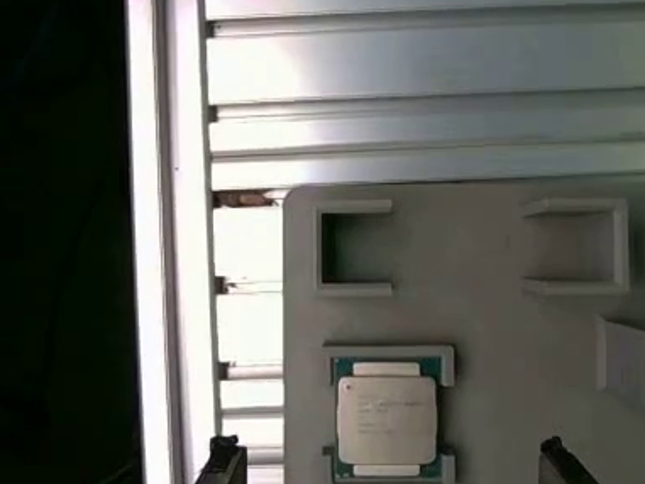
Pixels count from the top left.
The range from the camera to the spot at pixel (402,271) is 30.4 centimeters.
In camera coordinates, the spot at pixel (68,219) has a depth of 114.5 centimeters.
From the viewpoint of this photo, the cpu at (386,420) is 28.8 centimeters away.
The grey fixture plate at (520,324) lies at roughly 30.0 centimeters from the camera.
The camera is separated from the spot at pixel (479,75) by 30.7 centimeters.
